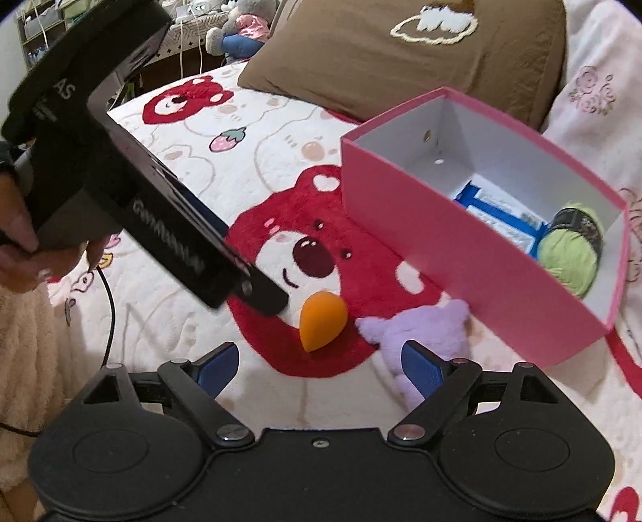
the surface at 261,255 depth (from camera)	12.1 in
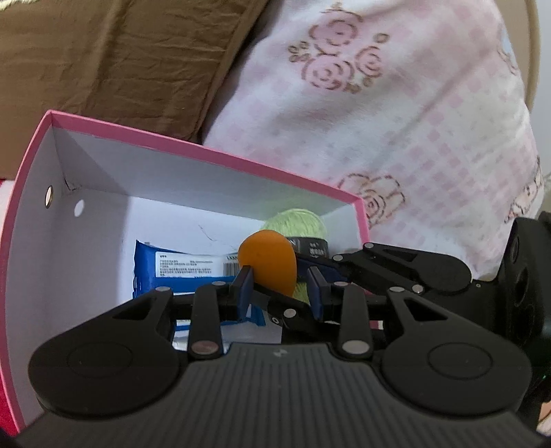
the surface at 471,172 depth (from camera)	9.9 in
